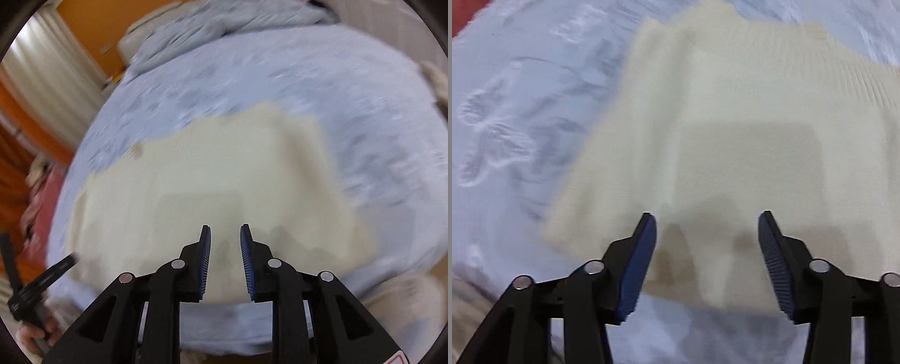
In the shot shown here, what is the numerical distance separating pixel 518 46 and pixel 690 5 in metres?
0.217

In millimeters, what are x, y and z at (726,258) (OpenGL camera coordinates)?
(33, -52, -167)

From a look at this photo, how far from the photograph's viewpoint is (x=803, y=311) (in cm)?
6.4

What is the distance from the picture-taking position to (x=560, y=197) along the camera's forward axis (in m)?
0.180

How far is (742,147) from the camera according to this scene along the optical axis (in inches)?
7.25

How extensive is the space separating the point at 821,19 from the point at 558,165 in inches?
14.41

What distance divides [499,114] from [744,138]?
23.2cm

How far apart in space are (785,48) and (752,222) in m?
0.179

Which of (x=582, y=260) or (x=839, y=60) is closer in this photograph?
(x=582, y=260)

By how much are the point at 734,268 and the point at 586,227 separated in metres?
0.104

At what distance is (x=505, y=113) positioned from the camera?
20.8 centimetres

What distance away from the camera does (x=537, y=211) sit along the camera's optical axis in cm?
17.9

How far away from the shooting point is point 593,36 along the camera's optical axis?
0.238 metres

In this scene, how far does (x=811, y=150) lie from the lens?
18.1 centimetres

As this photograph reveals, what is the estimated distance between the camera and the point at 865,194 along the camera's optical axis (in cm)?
16.8

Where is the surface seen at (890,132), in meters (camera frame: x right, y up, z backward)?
(0.209, 0.043, -0.185)

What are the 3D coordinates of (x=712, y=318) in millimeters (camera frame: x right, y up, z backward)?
(21, -94, -157)

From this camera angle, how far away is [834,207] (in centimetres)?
16.6

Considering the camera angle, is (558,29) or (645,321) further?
(558,29)

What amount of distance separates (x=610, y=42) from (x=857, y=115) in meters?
0.256

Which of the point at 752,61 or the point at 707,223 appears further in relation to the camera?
the point at 752,61
